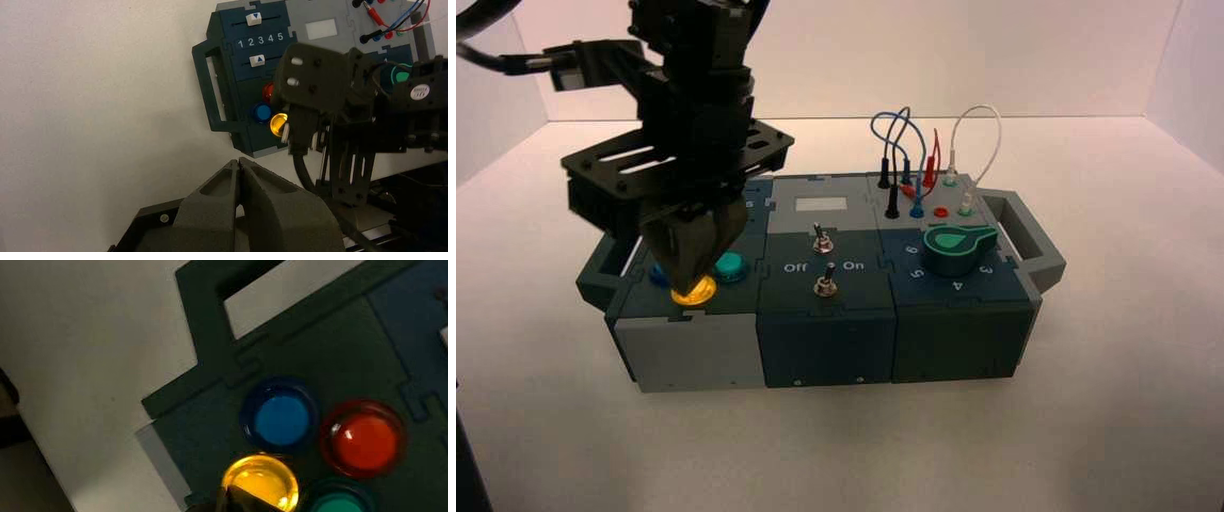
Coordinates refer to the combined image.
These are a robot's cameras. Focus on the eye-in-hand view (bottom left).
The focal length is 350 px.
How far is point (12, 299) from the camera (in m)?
0.246
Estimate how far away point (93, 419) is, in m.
0.252
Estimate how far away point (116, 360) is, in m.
0.240
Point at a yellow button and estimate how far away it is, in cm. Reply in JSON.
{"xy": [262, 482], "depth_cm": 14.4}
